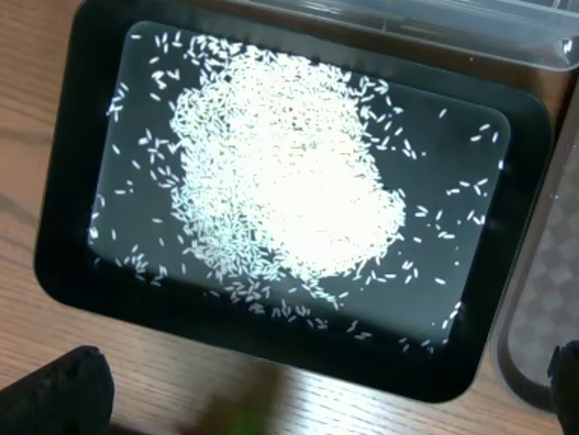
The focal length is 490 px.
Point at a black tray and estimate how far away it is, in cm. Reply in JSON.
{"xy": [96, 287], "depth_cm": 32.5}
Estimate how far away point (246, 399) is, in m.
0.339
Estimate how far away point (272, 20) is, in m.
0.300
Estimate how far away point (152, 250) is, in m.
0.325
